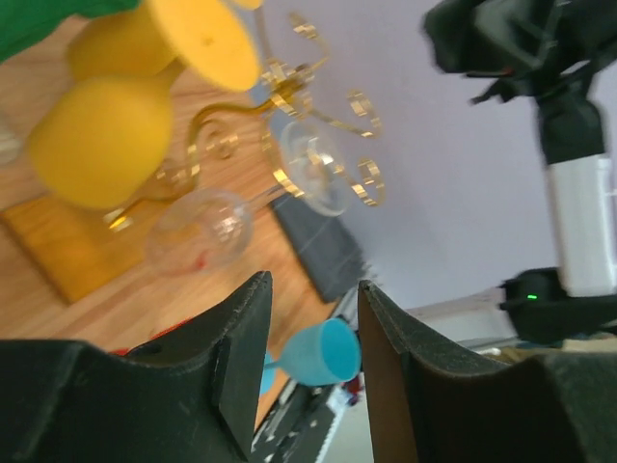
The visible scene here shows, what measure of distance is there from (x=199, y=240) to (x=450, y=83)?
0.626 metres

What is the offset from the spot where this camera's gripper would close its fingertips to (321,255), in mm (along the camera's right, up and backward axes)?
(16, -24, -650)

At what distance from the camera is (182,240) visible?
0.305 metres

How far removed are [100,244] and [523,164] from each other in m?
0.735

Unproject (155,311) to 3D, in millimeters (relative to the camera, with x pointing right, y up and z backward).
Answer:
(-210, -100, -495)

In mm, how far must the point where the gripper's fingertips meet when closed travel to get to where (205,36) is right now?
155

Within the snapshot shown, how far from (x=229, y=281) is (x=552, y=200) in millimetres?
464

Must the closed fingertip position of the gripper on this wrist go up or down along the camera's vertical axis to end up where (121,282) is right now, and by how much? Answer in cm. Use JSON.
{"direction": "down", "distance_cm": 4.1}

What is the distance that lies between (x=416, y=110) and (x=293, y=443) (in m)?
0.655

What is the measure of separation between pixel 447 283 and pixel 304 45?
0.635 m

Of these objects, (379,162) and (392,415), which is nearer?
(392,415)

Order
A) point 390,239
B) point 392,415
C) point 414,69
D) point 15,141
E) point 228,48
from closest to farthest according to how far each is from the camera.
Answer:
point 392,415
point 228,48
point 15,141
point 414,69
point 390,239

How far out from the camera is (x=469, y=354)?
0.246ft

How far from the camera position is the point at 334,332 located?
51.8 centimetres

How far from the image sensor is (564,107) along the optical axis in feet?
1.241

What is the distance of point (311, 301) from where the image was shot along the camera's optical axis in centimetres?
74.9

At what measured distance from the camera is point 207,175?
2.159 feet

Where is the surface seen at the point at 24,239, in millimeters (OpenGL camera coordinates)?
(-308, -5, -395)

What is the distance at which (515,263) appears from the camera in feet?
2.675

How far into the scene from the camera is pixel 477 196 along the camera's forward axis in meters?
0.788

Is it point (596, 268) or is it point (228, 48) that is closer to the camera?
point (228, 48)

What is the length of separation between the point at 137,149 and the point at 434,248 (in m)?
0.745

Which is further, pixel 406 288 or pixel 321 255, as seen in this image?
pixel 406 288

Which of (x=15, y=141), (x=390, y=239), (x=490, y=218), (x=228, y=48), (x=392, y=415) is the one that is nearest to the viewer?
(x=392, y=415)

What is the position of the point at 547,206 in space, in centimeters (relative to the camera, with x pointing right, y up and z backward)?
(46.3, 5.6, -74.2)

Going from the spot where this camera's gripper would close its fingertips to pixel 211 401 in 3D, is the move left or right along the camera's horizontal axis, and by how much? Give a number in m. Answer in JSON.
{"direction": "left", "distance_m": 0.018}

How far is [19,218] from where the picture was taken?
397mm
